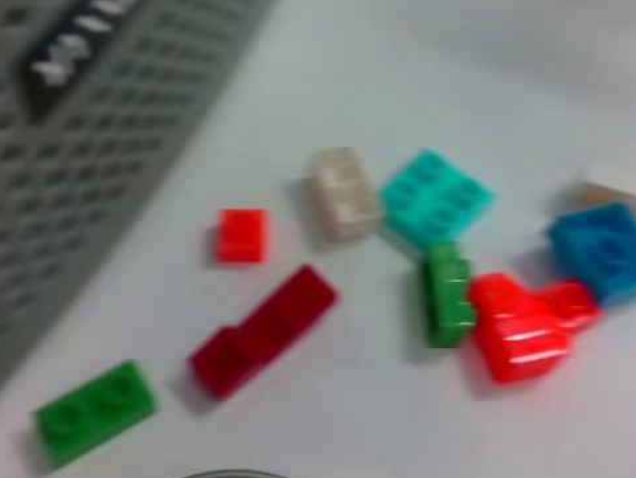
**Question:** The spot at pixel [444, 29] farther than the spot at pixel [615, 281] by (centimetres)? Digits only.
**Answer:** 8.0

